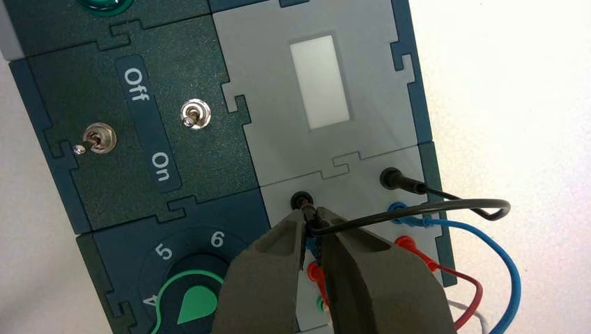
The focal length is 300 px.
Report the vector from the camera to the black socket as three numbers in inches, with axes x right, y down, z forward.
2.4, 0.3, 6.8
What is the camera-relative position of the white display, in inches, with the axes x right, y down, z forward?
0.7, -1.9, 6.7
